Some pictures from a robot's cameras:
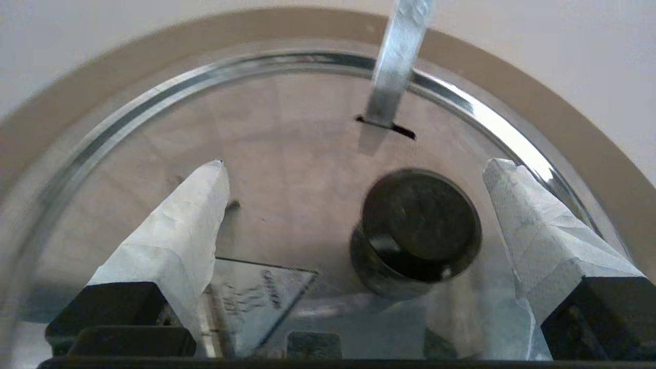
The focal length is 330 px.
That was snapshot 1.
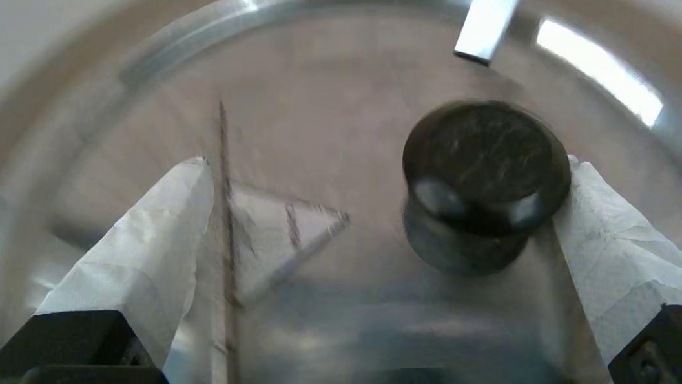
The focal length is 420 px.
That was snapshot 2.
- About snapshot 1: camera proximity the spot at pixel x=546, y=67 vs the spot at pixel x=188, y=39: the spot at pixel x=188, y=39
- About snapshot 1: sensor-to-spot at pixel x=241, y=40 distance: 0.181 m
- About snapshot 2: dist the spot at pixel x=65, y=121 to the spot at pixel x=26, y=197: 0.033 m
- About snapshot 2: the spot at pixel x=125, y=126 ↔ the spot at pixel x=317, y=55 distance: 0.084 m
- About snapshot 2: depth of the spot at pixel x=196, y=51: 0.183 m
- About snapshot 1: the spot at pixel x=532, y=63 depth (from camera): 0.210 m
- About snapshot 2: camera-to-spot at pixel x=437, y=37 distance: 0.186 m
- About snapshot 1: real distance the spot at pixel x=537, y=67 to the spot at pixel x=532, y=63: 0.004 m
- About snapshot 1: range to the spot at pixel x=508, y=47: 0.216 m
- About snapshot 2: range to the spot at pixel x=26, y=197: 0.146 m
